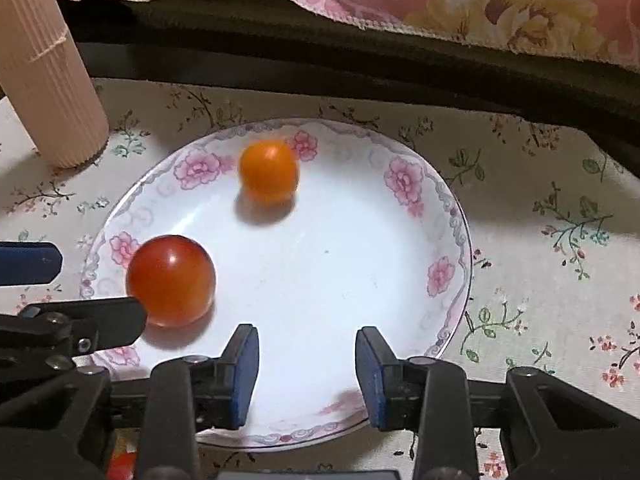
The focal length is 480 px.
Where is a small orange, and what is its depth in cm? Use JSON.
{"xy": [268, 172], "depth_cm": 24.3}
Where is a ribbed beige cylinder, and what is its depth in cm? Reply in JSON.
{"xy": [24, 37], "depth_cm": 23.5}
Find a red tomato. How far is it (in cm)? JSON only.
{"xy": [171, 271], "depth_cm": 20.0}
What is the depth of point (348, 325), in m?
0.21
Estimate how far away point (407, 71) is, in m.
0.26
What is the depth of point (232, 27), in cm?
30.6
